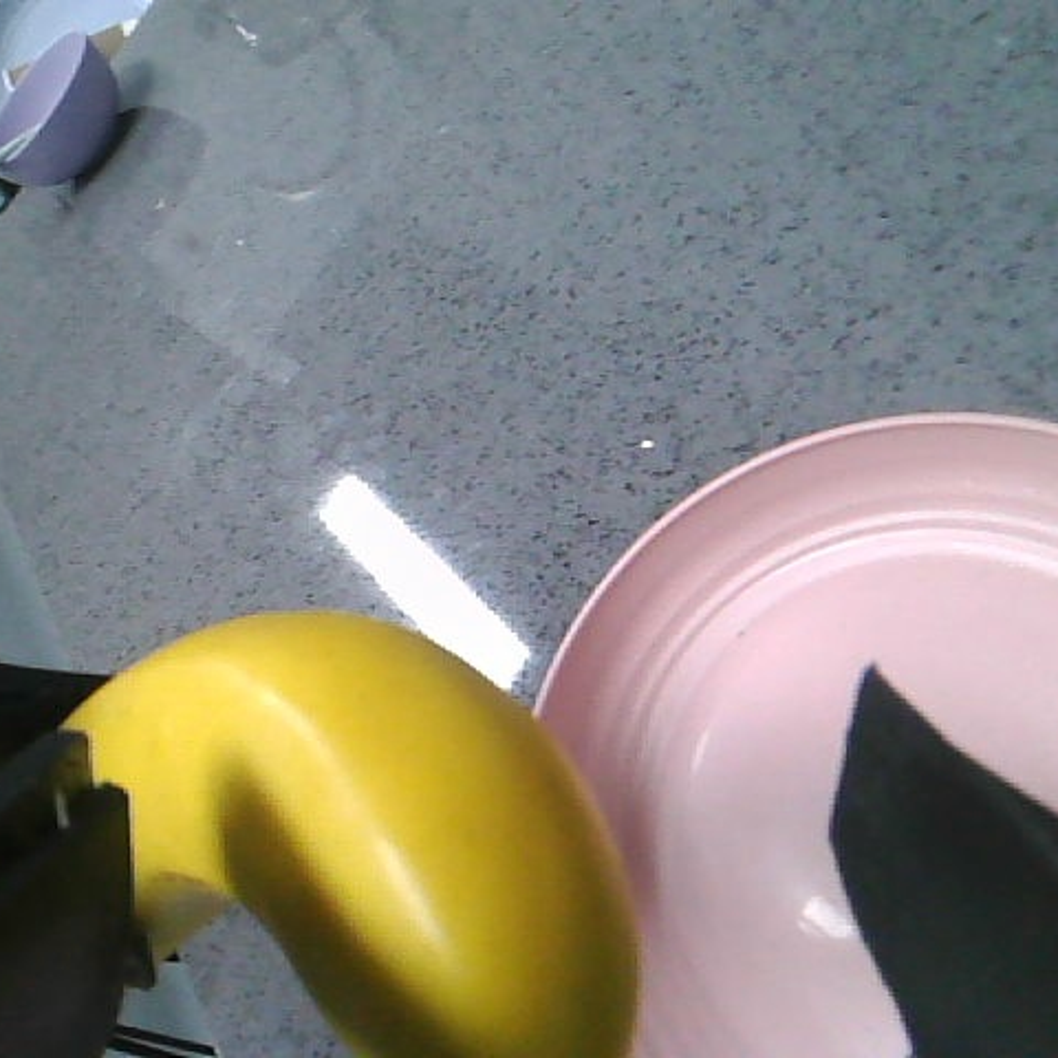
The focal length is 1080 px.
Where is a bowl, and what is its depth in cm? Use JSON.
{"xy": [69, 93], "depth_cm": 81.4}
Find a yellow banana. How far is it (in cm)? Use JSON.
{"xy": [318, 770], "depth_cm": 11.4}
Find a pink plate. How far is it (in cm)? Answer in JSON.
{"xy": [975, 556], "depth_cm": 27.1}
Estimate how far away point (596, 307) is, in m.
0.413
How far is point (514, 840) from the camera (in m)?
0.106
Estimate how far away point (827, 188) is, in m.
0.367
